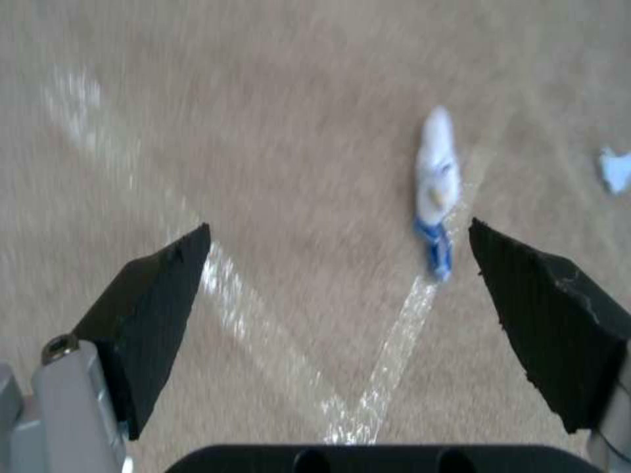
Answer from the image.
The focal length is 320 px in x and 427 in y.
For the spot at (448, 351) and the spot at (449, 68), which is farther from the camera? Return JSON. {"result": "spot at (449, 68)"}
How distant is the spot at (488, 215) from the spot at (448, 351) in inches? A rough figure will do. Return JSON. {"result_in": 9}
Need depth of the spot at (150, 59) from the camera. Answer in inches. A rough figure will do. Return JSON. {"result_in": 14}
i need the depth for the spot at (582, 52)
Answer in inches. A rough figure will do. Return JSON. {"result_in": 35}
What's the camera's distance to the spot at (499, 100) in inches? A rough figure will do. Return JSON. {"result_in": 26}
